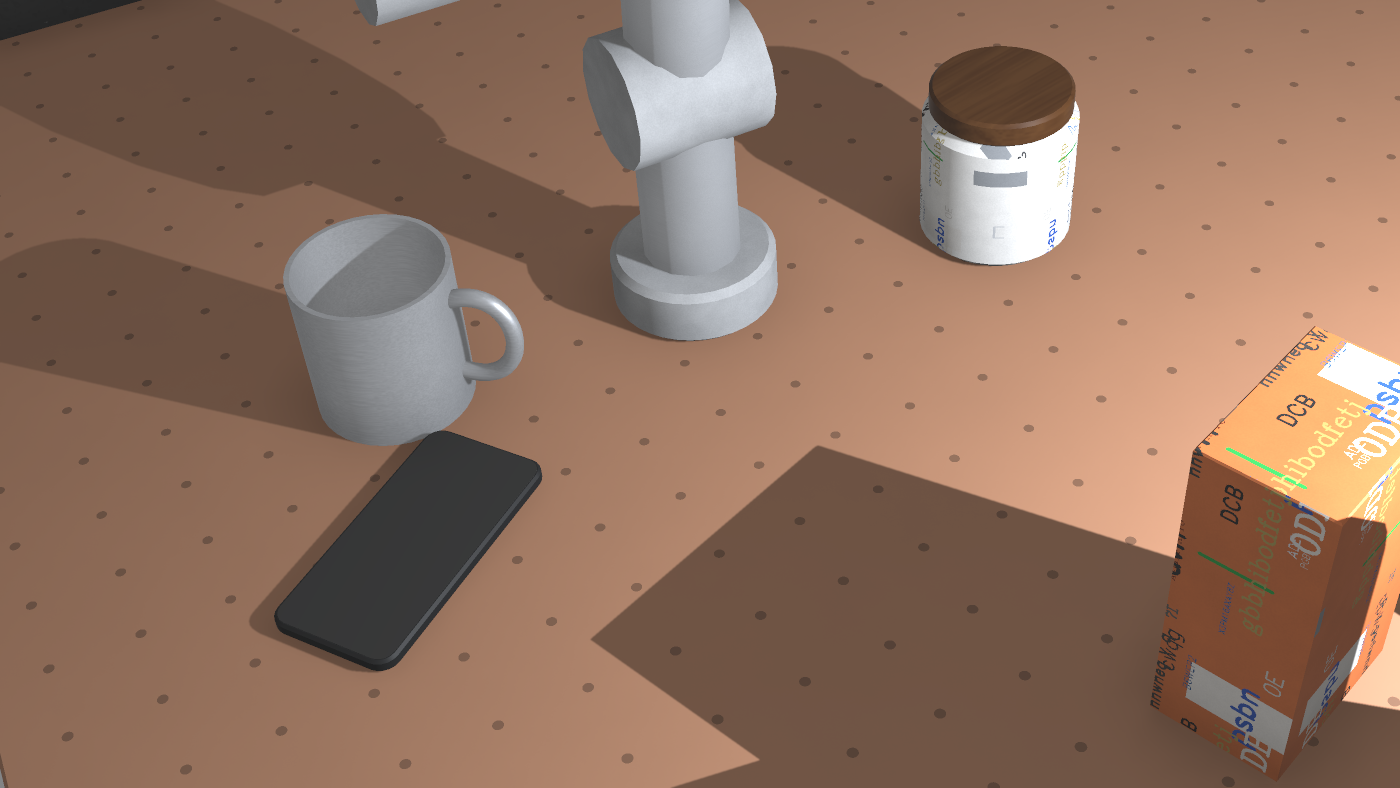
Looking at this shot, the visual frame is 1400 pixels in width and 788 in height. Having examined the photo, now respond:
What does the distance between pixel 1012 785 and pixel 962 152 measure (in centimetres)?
37.5

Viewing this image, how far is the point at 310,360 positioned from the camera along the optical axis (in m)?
0.99

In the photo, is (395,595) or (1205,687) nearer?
(1205,687)

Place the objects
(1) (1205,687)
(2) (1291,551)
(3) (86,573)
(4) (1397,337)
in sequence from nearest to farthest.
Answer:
(2) (1291,551), (1) (1205,687), (3) (86,573), (4) (1397,337)

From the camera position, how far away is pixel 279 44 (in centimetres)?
131.7

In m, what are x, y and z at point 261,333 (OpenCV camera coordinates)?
(-0.259, -0.036, 1.086)

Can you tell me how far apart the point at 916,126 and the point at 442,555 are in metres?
0.45

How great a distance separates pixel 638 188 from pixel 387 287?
0.505 feet

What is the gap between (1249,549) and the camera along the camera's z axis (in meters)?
0.74

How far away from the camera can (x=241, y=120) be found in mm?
1250

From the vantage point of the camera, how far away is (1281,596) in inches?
29.39

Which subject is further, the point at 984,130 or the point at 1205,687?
the point at 984,130

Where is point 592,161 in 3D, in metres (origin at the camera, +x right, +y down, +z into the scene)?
(-0.069, -0.150, 1.190)

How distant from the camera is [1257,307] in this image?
3.431 ft

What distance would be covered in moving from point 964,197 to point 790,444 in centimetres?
18.5

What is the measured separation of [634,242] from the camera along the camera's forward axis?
106.9cm

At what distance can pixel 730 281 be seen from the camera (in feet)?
3.40
